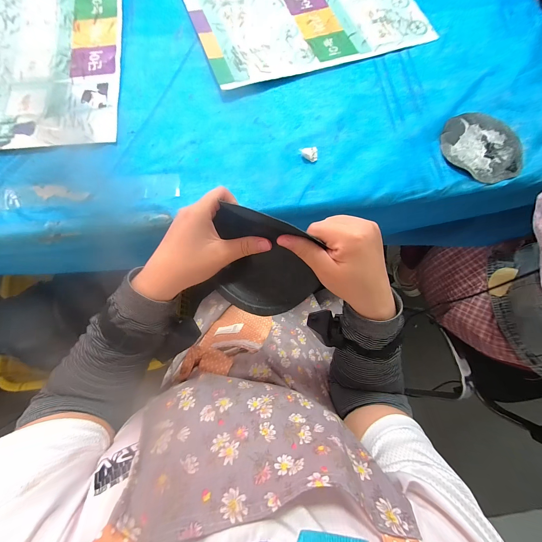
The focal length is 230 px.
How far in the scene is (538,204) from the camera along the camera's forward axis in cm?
29.3

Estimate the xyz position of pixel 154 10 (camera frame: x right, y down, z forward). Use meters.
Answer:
(-0.244, -0.544, 0.491)

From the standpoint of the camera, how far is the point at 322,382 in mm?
385

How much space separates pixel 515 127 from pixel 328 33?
0.40 m

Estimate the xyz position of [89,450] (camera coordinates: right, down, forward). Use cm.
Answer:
(-16.5, 16.3, 21.3)

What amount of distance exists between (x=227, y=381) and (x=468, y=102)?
64.6 cm

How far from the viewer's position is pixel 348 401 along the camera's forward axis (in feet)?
1.15

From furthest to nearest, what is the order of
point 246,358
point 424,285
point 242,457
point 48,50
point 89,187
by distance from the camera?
1. point 424,285
2. point 48,50
3. point 89,187
4. point 246,358
5. point 242,457

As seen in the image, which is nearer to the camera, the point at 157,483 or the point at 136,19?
the point at 157,483

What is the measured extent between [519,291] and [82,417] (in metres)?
0.75

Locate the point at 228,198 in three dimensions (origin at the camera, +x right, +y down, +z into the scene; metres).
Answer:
(-0.047, -0.080, 0.258)

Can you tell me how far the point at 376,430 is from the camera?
0.894 feet

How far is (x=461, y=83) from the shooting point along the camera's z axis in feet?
1.49

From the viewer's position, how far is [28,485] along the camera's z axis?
0.17m

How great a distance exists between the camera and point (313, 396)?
348 millimetres

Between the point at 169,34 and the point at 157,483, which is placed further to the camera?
the point at 169,34

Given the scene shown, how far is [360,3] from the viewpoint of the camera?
503 mm

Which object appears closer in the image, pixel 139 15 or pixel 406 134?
pixel 406 134

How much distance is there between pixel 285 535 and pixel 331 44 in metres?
0.72

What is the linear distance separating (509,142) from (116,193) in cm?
69.3

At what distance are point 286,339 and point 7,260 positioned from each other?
1.630 ft

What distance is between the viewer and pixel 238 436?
220 millimetres

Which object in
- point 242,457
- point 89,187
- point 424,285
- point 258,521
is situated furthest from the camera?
point 424,285
